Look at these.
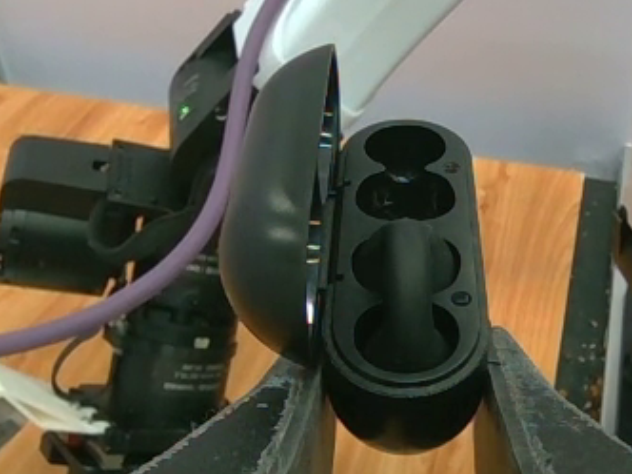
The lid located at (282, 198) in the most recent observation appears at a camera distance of 11.1 cm.
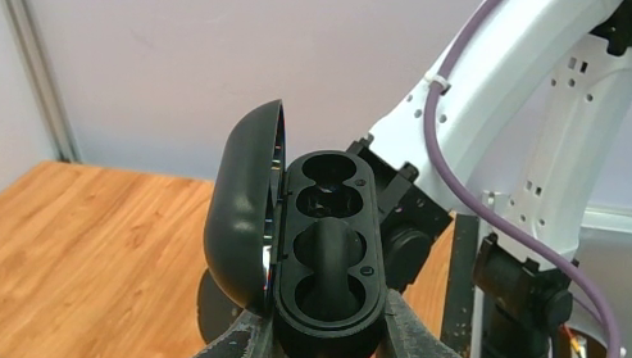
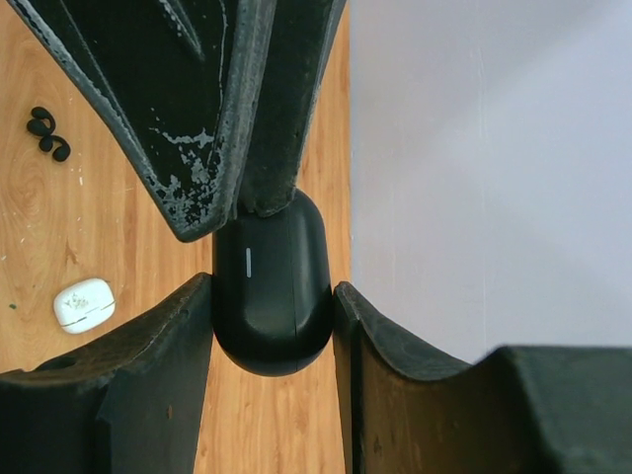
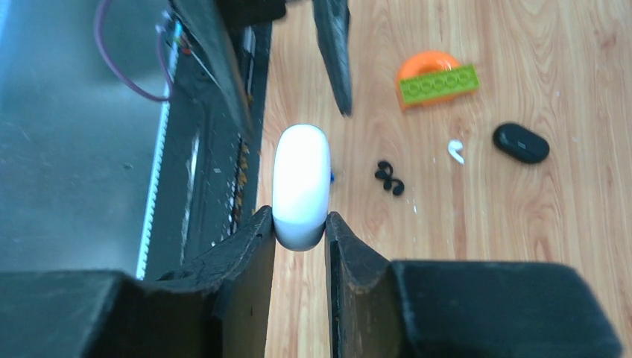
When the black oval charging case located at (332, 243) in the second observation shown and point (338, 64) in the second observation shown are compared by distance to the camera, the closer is the black oval charging case located at (332, 243) in the second observation shown.
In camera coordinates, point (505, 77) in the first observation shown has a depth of 80.2 cm.
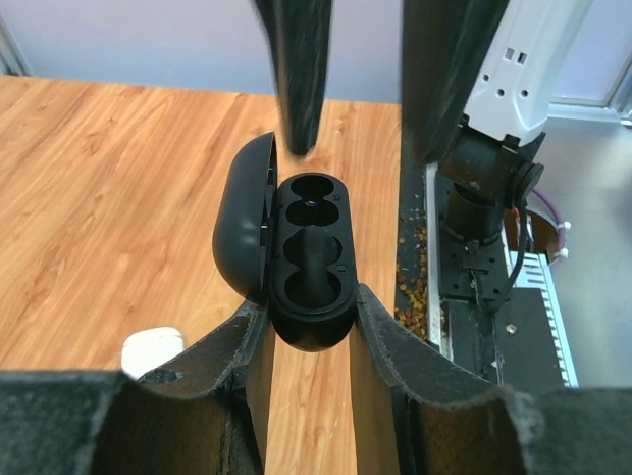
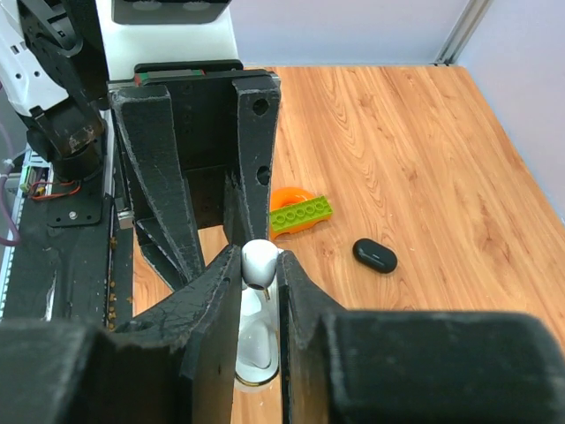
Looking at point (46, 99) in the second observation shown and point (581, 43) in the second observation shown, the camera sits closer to point (581, 43) in the second observation shown.
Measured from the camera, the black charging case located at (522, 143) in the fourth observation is 38.7 cm away.
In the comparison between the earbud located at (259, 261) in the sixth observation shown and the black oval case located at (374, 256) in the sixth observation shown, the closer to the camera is the earbud.
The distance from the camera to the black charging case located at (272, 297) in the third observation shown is 12.7 cm.
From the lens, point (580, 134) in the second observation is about 42.4 cm away.
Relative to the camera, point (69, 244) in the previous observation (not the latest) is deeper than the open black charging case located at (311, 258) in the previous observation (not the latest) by 37.9 cm.
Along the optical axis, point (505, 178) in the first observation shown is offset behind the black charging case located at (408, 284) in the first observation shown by 65.1 cm.
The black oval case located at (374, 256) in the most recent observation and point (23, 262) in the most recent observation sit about 47.3 cm from each other.
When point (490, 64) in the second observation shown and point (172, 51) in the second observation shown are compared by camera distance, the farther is point (172, 51) in the second observation shown.
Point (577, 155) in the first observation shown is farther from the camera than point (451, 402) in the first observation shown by 71.6 cm.
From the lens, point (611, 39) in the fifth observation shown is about 61.7 cm away.
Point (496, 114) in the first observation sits 83.1 cm from the camera.
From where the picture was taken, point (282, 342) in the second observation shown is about 11.5 cm away.
